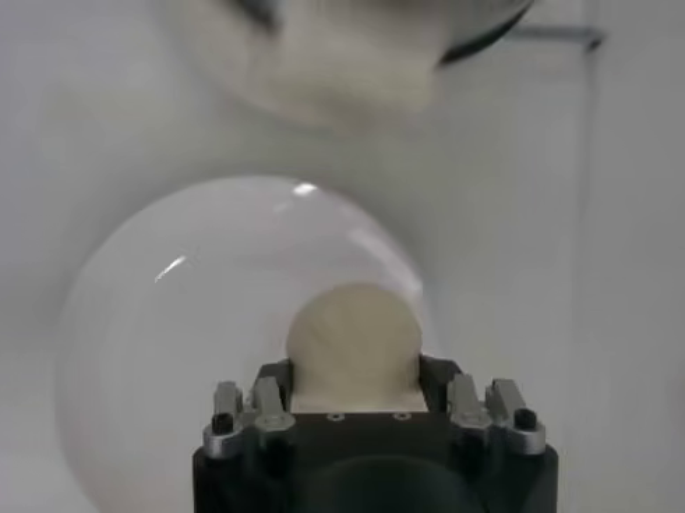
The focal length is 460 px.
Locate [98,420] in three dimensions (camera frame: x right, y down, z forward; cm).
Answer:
(-18.5, 12.4, 34.1)

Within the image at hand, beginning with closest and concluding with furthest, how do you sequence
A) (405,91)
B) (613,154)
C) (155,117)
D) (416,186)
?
(405,91) → (155,117) → (416,186) → (613,154)

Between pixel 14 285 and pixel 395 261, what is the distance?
0.988 ft

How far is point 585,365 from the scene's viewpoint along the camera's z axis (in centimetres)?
50.1

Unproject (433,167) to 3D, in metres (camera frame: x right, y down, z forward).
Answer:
(0.088, -0.086, 0.451)

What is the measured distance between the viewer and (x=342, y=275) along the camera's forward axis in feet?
1.341

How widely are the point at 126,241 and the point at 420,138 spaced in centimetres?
28.0

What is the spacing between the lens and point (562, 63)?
1.652ft

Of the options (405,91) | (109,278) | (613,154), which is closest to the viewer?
(405,91)

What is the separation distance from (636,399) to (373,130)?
428 millimetres

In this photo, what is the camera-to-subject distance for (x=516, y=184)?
1.576 ft

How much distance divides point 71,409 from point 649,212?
61.3 cm

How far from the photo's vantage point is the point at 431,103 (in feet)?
1.485

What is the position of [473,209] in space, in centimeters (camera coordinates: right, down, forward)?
(13.1, -4.7, 46.3)

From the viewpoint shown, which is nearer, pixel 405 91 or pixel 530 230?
pixel 405 91

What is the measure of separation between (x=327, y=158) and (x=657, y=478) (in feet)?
1.734

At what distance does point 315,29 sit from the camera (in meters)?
0.209

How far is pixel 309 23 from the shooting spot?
0.208 meters

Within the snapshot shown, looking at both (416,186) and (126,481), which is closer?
(126,481)

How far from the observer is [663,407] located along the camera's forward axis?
53.5 centimetres

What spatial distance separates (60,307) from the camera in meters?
0.347

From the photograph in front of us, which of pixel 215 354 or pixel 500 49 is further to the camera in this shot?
pixel 500 49

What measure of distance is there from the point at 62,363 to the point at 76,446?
6.4 centimetres
